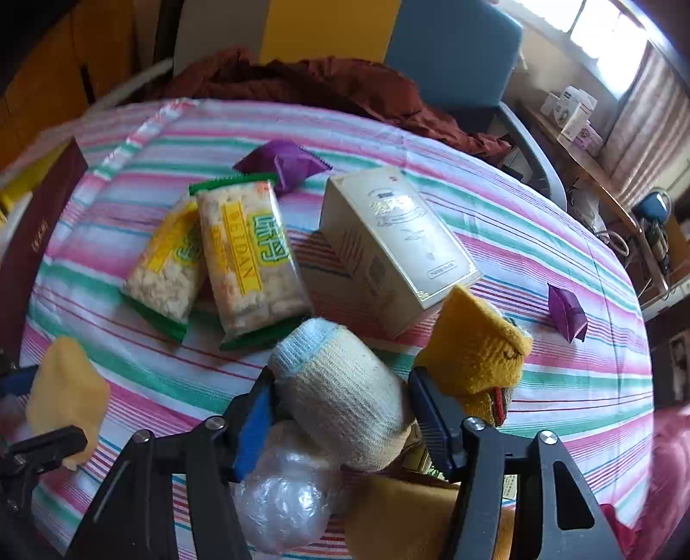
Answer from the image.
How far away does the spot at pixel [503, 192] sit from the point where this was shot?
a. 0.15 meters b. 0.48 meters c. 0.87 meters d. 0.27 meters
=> d
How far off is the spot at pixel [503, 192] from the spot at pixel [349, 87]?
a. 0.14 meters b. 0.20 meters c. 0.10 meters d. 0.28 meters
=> d
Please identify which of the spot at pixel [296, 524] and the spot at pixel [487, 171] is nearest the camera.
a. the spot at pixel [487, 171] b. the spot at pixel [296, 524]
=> b
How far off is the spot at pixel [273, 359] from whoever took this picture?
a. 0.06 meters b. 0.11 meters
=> b
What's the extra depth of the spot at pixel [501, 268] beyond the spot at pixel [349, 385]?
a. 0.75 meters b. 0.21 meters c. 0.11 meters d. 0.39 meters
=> c
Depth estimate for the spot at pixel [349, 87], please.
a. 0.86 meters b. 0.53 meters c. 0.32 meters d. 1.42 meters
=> c
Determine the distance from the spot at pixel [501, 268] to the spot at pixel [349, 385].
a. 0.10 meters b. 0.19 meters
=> b
